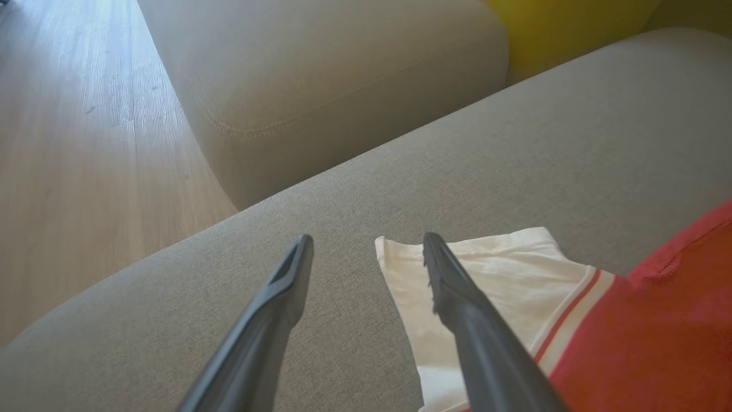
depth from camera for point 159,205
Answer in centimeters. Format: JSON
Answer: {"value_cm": 72.0}
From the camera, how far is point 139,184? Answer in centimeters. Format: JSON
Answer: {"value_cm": 75.9}
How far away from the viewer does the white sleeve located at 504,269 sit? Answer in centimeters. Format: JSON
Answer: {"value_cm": 20.6}
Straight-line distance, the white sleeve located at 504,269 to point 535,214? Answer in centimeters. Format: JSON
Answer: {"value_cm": 6.0}
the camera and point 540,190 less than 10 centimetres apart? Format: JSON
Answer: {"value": false}
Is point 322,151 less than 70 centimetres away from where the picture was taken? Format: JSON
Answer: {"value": true}
